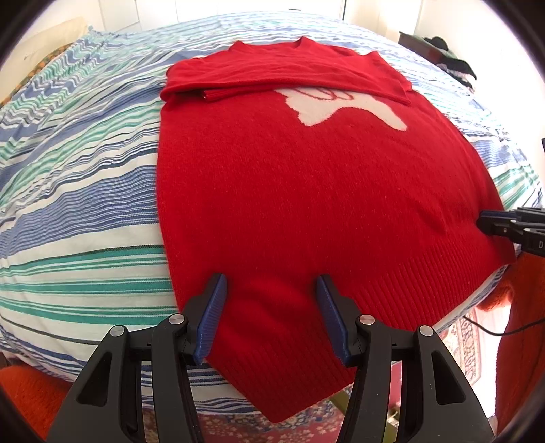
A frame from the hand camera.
Operator: For the spot at pixel <392, 75> and the spot at pixel <216, 51>, whose distance to the camera is larger?
Robot: The spot at pixel <216, 51>.
Operator: distance the spot at pixel <182, 152> and the spot at pixel <384, 372>
Measure in millimetres.
Robot: Around 166 mm.
Operator: Estimate the camera's range to the spot at pixel <149, 120>. Measure in millimetres.
Robot: Around 178 mm.
